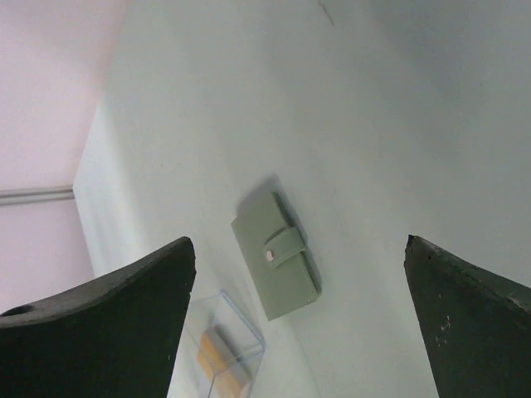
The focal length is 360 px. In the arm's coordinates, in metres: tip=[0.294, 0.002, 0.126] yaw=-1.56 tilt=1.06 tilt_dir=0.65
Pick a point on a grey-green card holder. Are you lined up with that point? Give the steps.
Grey-green card holder: at (270, 240)
Spot straight below the gripper: (428, 214)
Gap right in the image ≈ -0.147 m
Gap up in the image ≈ -0.038 m
Image right, in the arm's axes = (cos(yaw), sin(yaw)) = (cos(-1.56), sin(-1.56)) = (0.011, -1.000)
Image up, in the arm's axes = (-sin(yaw), cos(yaw)) = (1.000, 0.011)
Move = gap right × image right + gap up × image up = -0.147 × (0.011, -1.000) + (-0.038) × (1.000, 0.011) = (-0.040, 0.147) m
New position = tip + move = (0.294, 0.002) + (-0.040, 0.147) = (0.254, 0.149) m
Length of the move = √((-0.040)² + 0.147²) = 0.152 m
Lined up (within 0.02 m)? 0.152 ≥ 0.02, so no
